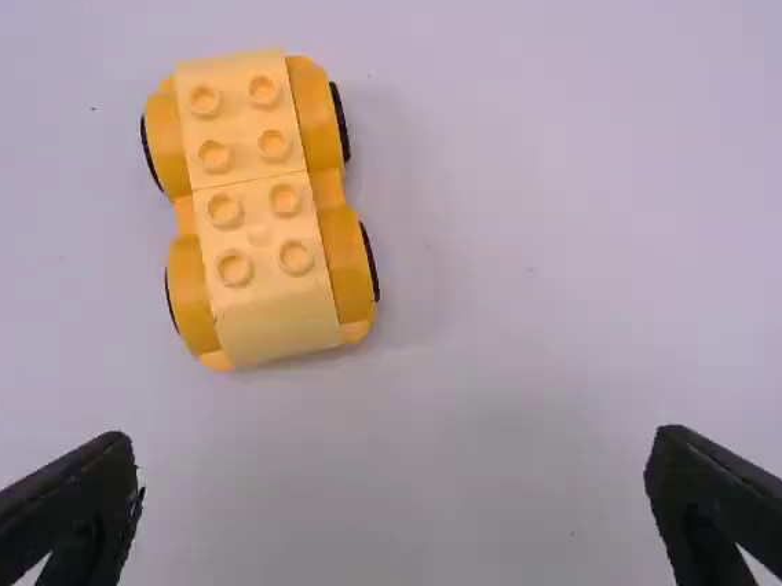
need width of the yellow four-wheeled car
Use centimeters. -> 5 cm
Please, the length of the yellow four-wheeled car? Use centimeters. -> 9 cm
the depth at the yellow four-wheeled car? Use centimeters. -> 15 cm
